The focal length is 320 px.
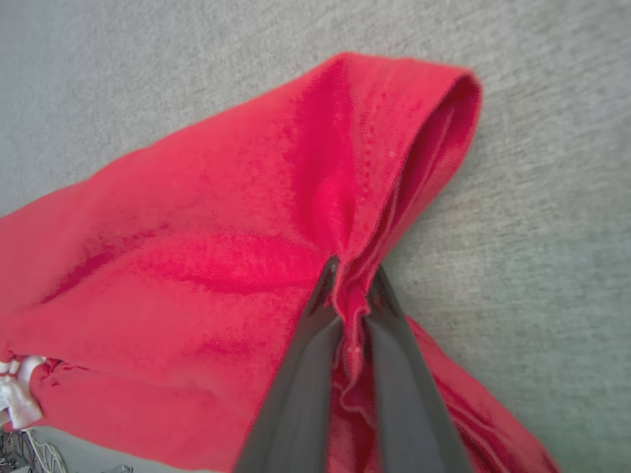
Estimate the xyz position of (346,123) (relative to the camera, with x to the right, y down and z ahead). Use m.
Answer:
(0.009, -0.032, 0.090)

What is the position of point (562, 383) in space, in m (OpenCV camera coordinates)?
(0.063, 0.038, 0.077)

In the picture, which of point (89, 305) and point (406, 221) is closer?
point (406, 221)

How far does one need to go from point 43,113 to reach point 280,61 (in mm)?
181

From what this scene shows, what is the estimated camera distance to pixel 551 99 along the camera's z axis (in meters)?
0.073

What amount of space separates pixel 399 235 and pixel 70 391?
8.14 inches

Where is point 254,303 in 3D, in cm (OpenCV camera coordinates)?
(-2.1, 2.4, 11.5)

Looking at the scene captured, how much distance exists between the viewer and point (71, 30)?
18.7 cm

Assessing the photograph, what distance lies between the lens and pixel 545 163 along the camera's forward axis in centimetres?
7.4

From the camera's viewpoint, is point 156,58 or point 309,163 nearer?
point 309,163

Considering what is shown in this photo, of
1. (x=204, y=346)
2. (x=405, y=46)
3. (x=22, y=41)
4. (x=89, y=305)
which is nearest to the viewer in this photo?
(x=405, y=46)

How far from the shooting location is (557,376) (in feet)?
0.255

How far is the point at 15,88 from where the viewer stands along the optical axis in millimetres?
233

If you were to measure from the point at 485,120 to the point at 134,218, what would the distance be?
0.425ft

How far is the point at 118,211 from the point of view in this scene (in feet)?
0.439

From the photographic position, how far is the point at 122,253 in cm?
15.0

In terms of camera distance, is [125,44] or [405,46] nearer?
[405,46]

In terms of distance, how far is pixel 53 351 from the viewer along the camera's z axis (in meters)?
0.185

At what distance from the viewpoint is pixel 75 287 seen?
17.4 cm

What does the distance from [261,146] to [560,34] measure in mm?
83

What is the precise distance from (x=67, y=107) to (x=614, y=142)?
245 millimetres

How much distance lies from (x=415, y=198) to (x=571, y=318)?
0.049 meters

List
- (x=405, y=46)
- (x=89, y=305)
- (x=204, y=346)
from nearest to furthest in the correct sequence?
(x=405, y=46), (x=204, y=346), (x=89, y=305)
